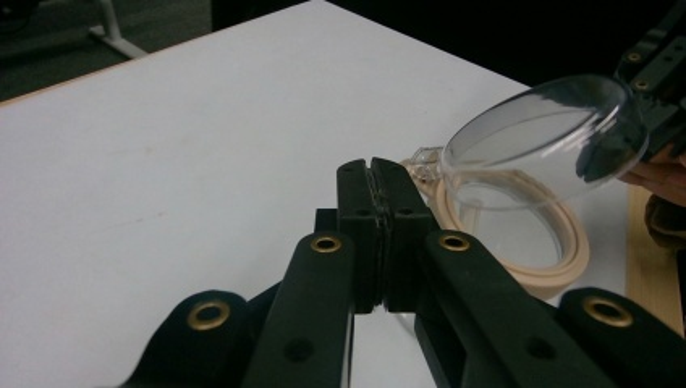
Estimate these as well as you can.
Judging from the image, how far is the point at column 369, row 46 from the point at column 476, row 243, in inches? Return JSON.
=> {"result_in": 19.1}
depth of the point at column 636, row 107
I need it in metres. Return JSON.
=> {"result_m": 0.154}
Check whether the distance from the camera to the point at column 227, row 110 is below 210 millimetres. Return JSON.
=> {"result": false}
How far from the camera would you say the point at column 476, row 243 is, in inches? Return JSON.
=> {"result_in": 3.0}
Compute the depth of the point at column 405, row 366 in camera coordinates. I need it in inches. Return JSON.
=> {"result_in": 8.3}
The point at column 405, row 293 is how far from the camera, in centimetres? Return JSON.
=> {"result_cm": 8.8}
